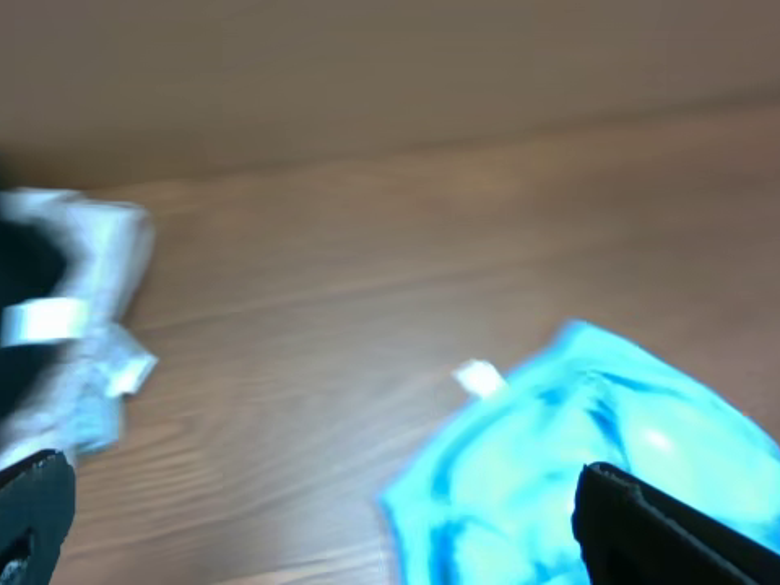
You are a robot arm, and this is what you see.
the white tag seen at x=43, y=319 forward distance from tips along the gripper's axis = 22.4 centimetres
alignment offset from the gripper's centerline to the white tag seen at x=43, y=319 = left 18.2 centimetres / down 9.0 centimetres
